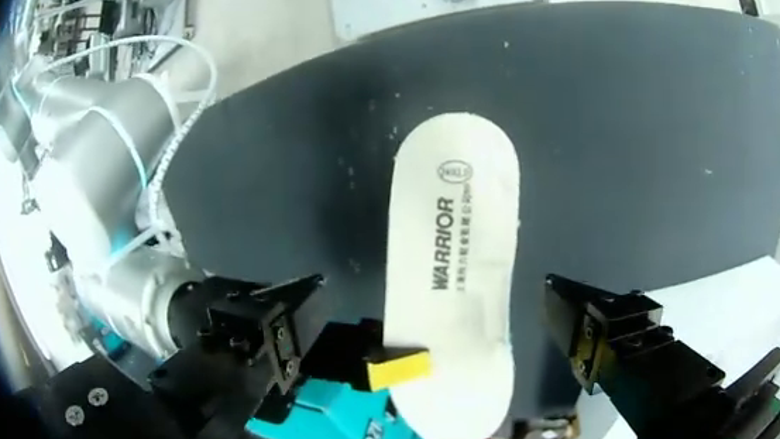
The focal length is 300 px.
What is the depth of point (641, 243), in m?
0.301
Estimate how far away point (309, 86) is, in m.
0.320
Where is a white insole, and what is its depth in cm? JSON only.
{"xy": [453, 256], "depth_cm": 15.2}
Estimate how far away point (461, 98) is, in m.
0.295
